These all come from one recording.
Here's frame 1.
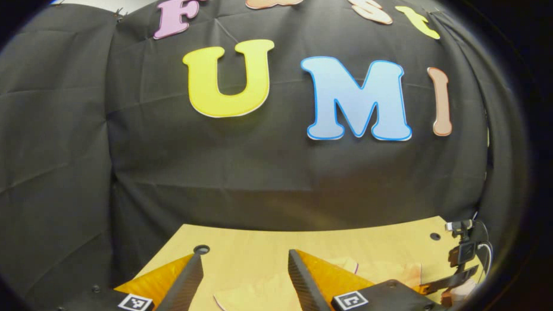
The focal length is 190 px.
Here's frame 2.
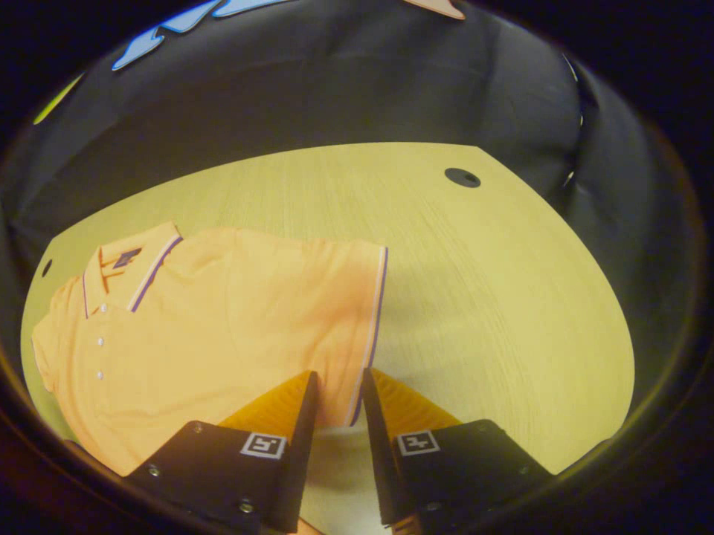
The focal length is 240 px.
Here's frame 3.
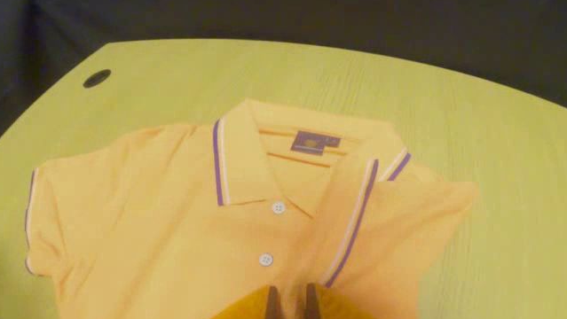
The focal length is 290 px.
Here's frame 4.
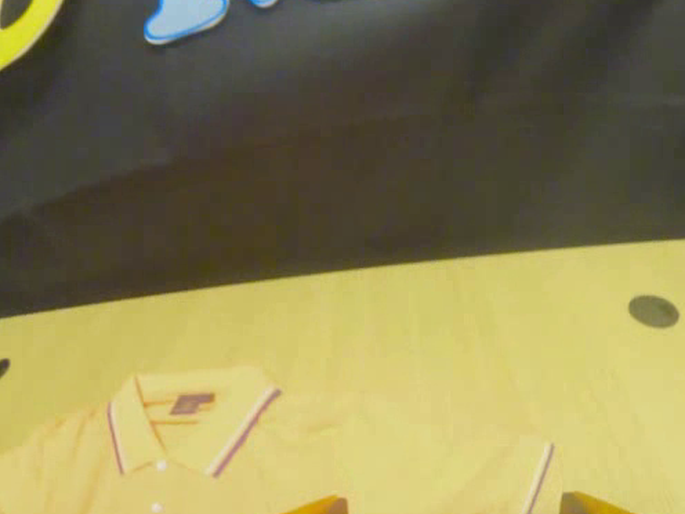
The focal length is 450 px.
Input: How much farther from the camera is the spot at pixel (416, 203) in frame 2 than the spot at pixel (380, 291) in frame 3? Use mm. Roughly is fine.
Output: 102 mm
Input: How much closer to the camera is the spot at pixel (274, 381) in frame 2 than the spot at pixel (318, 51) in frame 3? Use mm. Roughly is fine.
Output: 255 mm
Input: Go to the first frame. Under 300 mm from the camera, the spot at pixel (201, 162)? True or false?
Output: false
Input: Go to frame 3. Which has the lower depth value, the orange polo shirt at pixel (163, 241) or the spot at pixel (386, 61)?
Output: the orange polo shirt at pixel (163, 241)
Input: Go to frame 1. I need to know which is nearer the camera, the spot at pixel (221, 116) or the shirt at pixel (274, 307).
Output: the shirt at pixel (274, 307)
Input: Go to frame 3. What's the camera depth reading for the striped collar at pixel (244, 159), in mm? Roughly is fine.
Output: approx. 233 mm
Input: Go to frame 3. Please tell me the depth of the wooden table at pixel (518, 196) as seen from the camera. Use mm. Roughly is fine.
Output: approx. 197 mm
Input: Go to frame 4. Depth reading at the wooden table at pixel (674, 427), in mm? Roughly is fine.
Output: approx. 234 mm
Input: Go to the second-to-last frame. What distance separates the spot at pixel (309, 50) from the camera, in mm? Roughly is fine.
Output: approx. 389 mm
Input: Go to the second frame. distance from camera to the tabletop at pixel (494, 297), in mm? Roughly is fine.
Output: approx. 174 mm
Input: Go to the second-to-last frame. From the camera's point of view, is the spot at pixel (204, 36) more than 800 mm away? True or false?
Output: false
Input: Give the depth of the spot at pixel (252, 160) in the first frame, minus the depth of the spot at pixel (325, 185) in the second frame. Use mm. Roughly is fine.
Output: 395 mm
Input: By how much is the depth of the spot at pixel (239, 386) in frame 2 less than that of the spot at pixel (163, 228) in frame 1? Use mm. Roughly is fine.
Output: 581 mm
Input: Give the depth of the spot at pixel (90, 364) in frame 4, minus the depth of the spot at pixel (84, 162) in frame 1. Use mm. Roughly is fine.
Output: -71 mm
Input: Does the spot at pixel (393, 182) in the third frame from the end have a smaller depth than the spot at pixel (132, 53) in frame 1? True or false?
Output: true
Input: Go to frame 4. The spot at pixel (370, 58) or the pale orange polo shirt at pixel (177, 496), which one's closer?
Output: the pale orange polo shirt at pixel (177, 496)
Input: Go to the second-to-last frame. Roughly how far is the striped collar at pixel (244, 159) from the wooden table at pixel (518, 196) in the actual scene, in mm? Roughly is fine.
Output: approx. 257 mm
